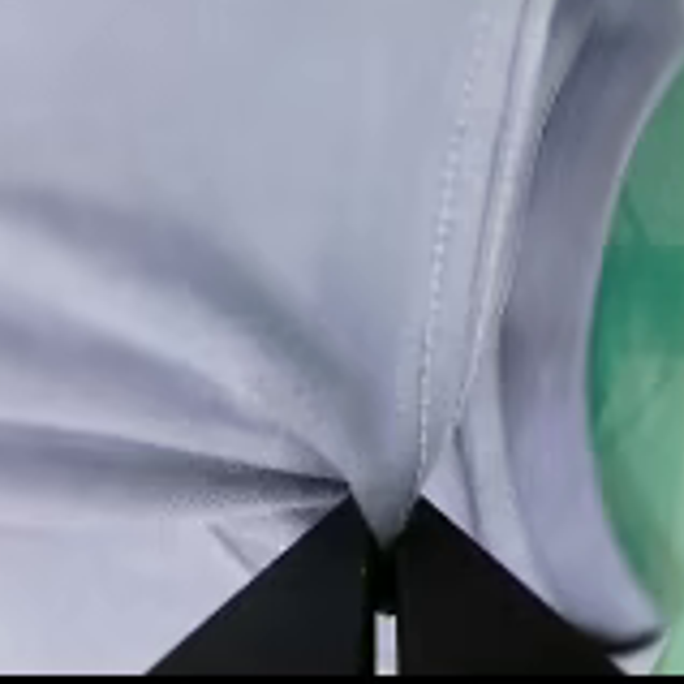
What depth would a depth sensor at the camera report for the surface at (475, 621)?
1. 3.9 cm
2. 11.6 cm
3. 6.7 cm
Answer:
2
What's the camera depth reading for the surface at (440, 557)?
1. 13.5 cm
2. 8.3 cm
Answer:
1
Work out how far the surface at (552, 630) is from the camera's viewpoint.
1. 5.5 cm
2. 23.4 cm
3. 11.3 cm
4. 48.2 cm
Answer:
3
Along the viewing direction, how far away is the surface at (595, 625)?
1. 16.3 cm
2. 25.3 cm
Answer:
2
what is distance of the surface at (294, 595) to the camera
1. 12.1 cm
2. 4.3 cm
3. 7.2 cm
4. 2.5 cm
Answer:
1
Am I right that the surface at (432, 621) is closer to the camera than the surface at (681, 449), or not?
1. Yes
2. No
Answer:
1
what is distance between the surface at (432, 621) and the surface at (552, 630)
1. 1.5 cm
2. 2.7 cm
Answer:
1
